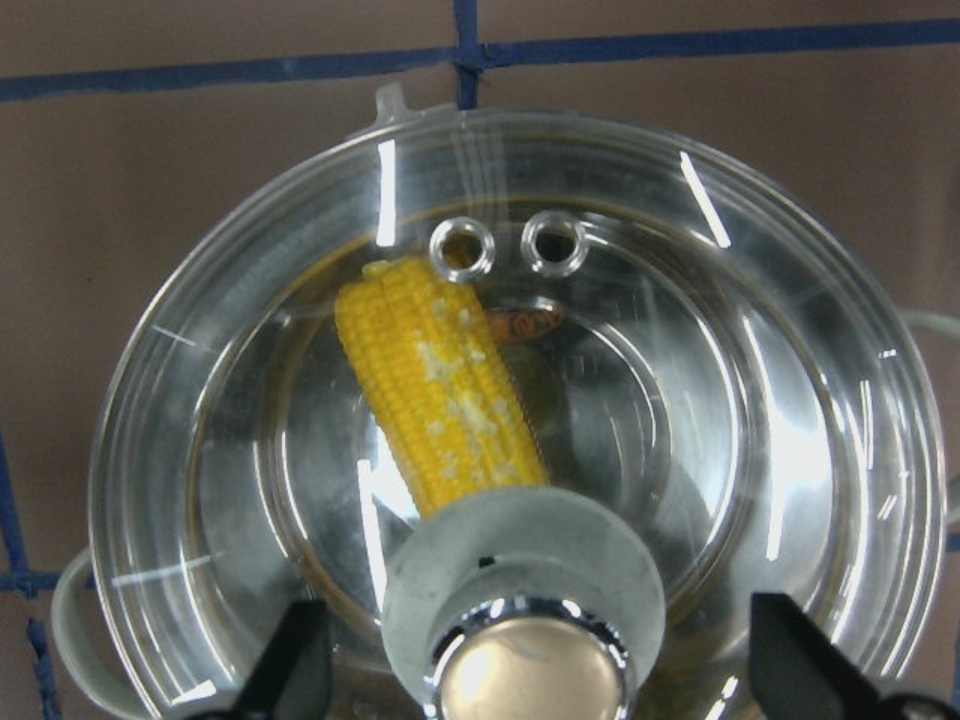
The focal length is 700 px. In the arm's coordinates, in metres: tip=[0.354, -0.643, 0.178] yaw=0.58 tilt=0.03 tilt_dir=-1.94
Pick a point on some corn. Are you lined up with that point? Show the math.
Corn: at (417, 344)
Spot straight below the gripper: (534, 611)
Error right in the picture ≈ -0.035 m
Error up in the picture ≈ 0.054 m
Picture right, in the arm's axes = (cos(yaw), sin(yaw)) = (cos(0.58), sin(0.58)) = (0.836, 0.548)
Picture up, in the arm's axes = (-sin(yaw), cos(yaw)) = (-0.548, 0.836)
Move = error right × picture right + error up × picture up = -0.035 × (0.836, 0.548) + 0.054 × (-0.548, 0.836) = (-0.059, 0.026) m
Target = tip + move = (0.354, -0.643) + (-0.059, 0.026) = (0.295, -0.617) m
Length of the move = √((-0.059)² + 0.026²) = 0.064 m
Lined up (within 0.02 m)? 0.064 ≥ 0.02, so no
